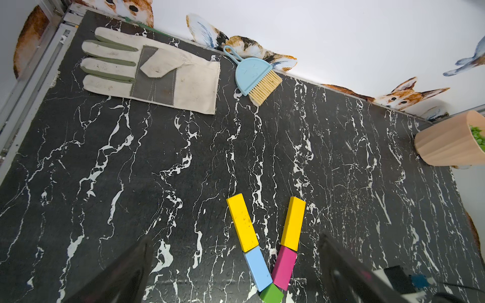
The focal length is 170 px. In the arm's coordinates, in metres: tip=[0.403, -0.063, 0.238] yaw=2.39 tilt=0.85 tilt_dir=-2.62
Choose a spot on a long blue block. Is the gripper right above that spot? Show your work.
Long blue block: at (258, 268)
Where the gripper would land: (197, 221)
Error right in the image ≈ 0.105 m
Error up in the image ≈ -0.071 m
Image right, in the arm's axes = (cos(yaw), sin(yaw)) = (cos(2.39), sin(2.39)) = (-0.731, 0.683)
Image up, in the arm's axes = (-sin(yaw), cos(yaw)) = (-0.683, -0.731)
Move = error right × image right + error up × image up = 0.105 × (-0.731, 0.683) + (-0.071) × (-0.683, -0.731) = (-0.028, 0.124) m
Goal = tip + move = (0.403, -0.063) + (-0.028, 0.124) = (0.375, 0.061) m
Length of the move = √((-0.028)² + 0.124²) = 0.127 m
Lined up (within 0.02 m)? 0.127 ≥ 0.02, so no
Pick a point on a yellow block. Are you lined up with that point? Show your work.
Yellow block: at (245, 229)
Where the gripper would land: (197, 221)
Error right in the image ≈ 0.082 m
Error up in the image ≈ -0.013 m
Image right, in the arm's axes = (cos(yaw), sin(yaw)) = (cos(2.39), sin(2.39)) = (-0.731, 0.683)
Image up, in the arm's axes = (-sin(yaw), cos(yaw)) = (-0.683, -0.731)
Move = error right × image right + error up × image up = 0.082 × (-0.731, 0.683) + (-0.013) × (-0.683, -0.731) = (-0.051, 0.066) m
Goal = tip + move = (0.403, -0.063) + (-0.051, 0.066) = (0.352, 0.003) m
Length of the move = √((-0.051)² + 0.066²) = 0.083 m
Lined up (within 0.02 m)? 0.083 ≥ 0.02, so no
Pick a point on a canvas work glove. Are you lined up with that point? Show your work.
Canvas work glove: at (137, 67)
Where the gripper would land: (197, 221)
Error right in the image ≈ -0.135 m
Error up in the image ≈ 0.264 m
Image right, in the arm's axes = (cos(yaw), sin(yaw)) = (cos(2.39), sin(2.39)) = (-0.731, 0.683)
Image up, in the arm's axes = (-sin(yaw), cos(yaw)) = (-0.683, -0.731)
Move = error right × image right + error up × image up = -0.135 × (-0.731, 0.683) + 0.264 × (-0.683, -0.731) = (-0.082, -0.285) m
Goal = tip + move = (0.403, -0.063) + (-0.082, -0.285) = (0.321, -0.348) m
Length of the move = √((-0.082)² + (-0.285)²) = 0.297 m
Lined up (within 0.02 m)? 0.297 ≥ 0.02, so no
